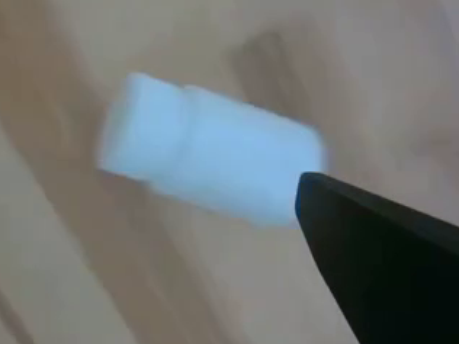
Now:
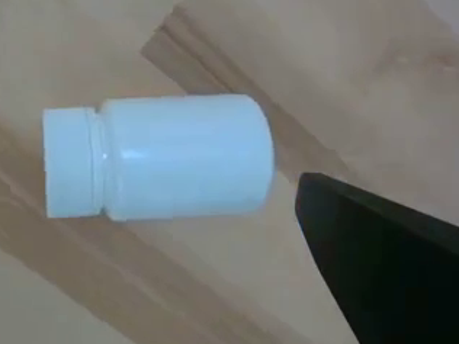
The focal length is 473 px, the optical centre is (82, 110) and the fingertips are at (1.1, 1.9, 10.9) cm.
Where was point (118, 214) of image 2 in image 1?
[166, 187]
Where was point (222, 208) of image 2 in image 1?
[255, 216]
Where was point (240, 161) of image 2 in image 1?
[281, 182]
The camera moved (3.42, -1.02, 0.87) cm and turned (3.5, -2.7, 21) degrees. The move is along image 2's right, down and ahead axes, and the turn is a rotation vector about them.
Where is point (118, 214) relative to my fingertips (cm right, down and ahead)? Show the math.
Same point in image 1: (166, 187)
Lens distortion: small
Corrected for the turn = (166, 187) rotated by (-3.5, 2.7, -21) degrees = (218, 177)
Shift in x = 218 − 118 = 100 px
Pixels from centre = 218 − 82 = 136 px
Depth = (focal length × move right − pixels from centre × move ahead) / shift = (473 × 3.42 − 136 × 0.87) / 100 = (1617.66 − 118.32) / 100 = 1499.34 / 100 = 15.0 cm
Right of the camera = (x − centre x) × depth / focal length = (118 − 82) × 15.0 / 473 = 1.1 cm
Down from the camera = (y − centre y) × depth / focal length = (214 − 110) × 15.0 / 473 = 3.3 cm
From the fingertips = (right, down, depth) − fingertips = (1.1, 3.3, 15.0) − (1.1, 1.9, 10.9) = (0.0, 1.4, 4.1) cm
Would closing now pinch that exact spot? no
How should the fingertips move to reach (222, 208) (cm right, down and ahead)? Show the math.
Same point in image 1: (255, 216)
Lens distortion: small
Corrected for the turn = (255, 216) rotated by (-3.5, 2.7, -21) degrees = (315, 173)
Shift in x = 315 − 222 = 93 px
Pixels from centre = 315 − 82 = 233 px
Depth = (focal length × move right − pixels from centre × move ahead) / shift = (473 × 3.42 − 233 × 0.87) / 93 = (1617.66 − 202.71) / 93 = 1414.95 / 93 = 15.2 cm
Right of the camera = (x − centre x) × depth / focal length = (222 − 82) × 15.2 / 473 = 4.5 cm
Down from the camera = (y − centre y) × depth / focal length = (208 − 110) × 15.2 / 473 = 3.1 cm
From the fingertips = (right, down, depth) − fingertips = (4.5, 3.1, 15.2) − (1.1, 1.9, 10.9) = (3.4, 1.2, 4.3) cm
Would closing now pinch that exact spot? no
